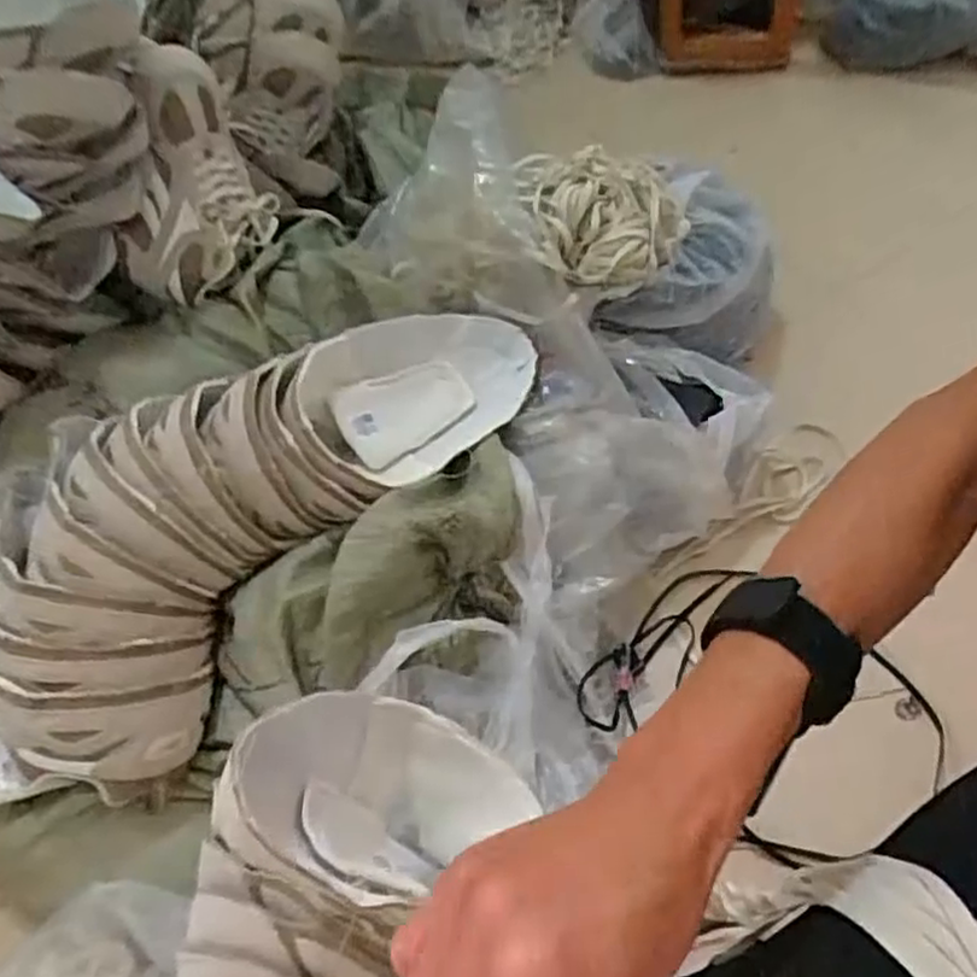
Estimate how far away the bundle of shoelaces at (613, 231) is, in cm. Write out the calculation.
Endpoints: (579, 149), (642, 286)
Real size ≈ 15.6 cm
Apparent size = √((642 - 579)² + (286 - 149)²) = 151 px
Focal length ≈ 820 px
Depth = focal length · real size / apparent size = 820 · 15.6 / 151 = 84.7 cm
